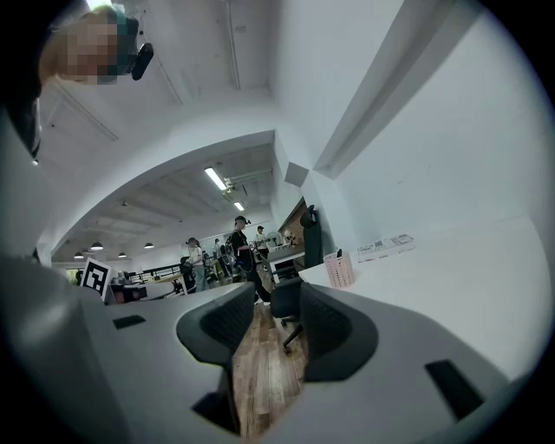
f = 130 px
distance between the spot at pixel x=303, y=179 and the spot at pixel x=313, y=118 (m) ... 0.6
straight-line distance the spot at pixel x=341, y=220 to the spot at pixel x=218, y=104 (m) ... 2.2
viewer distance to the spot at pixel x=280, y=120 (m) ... 1.4
